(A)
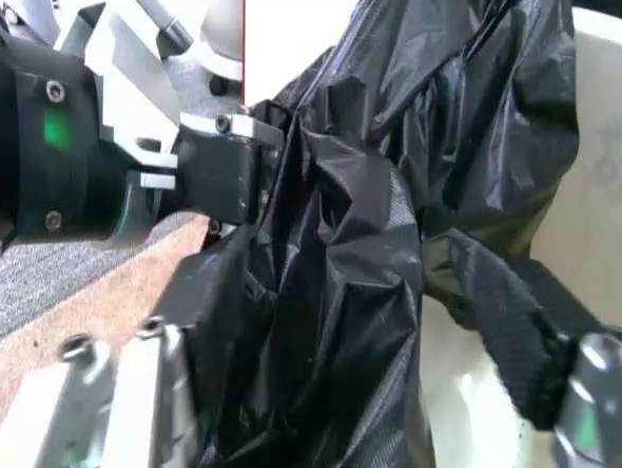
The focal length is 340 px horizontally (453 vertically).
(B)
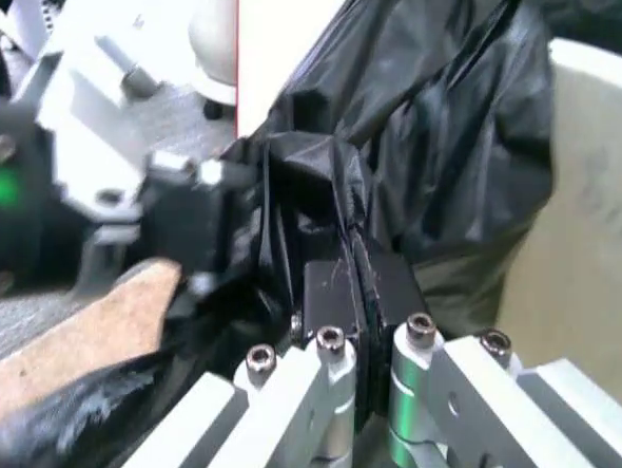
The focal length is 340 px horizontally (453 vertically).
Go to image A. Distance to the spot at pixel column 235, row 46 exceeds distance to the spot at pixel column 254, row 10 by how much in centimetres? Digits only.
36.5

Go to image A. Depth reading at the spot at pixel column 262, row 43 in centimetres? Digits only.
66.2

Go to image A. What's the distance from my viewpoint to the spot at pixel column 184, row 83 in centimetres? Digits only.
114.6

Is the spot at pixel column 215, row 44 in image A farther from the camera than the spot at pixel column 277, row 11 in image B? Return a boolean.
True

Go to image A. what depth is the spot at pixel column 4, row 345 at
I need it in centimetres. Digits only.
49.8

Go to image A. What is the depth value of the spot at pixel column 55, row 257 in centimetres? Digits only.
61.6

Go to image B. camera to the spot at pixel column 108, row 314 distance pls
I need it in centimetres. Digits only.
58.9

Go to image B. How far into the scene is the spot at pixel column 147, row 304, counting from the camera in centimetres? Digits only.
61.7

